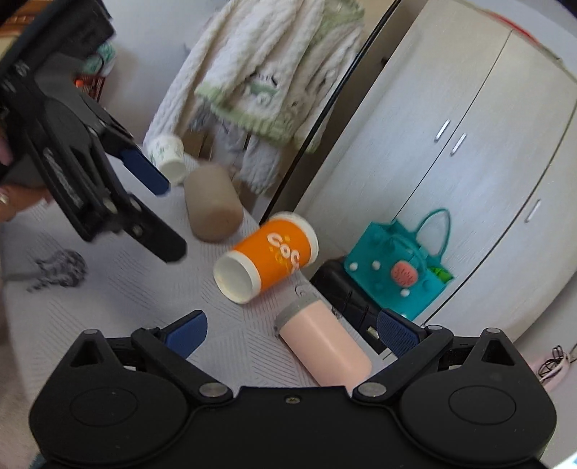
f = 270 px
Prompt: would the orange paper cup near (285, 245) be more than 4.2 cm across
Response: Yes.

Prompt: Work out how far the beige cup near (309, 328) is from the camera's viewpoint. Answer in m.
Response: ~0.267 m.

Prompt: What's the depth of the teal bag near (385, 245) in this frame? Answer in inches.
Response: ~29.3 in.

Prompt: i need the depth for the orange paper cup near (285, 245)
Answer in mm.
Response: ~329 mm.

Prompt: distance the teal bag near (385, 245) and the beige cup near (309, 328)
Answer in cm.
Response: ~55.0 cm.

